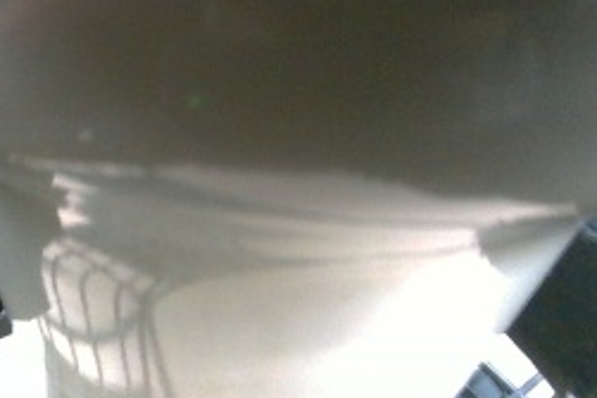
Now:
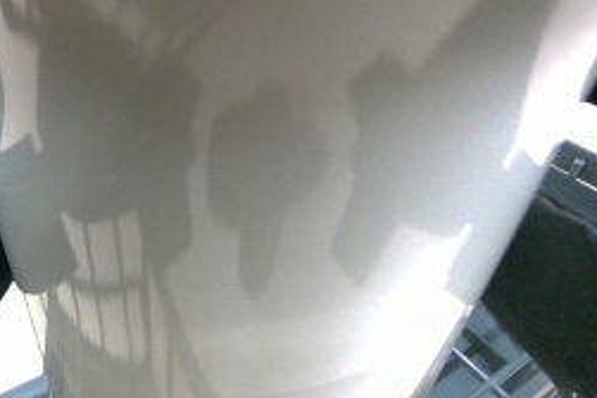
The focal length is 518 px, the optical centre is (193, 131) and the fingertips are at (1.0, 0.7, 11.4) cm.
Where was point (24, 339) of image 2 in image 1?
[35, 358]
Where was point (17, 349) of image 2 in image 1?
[26, 367]
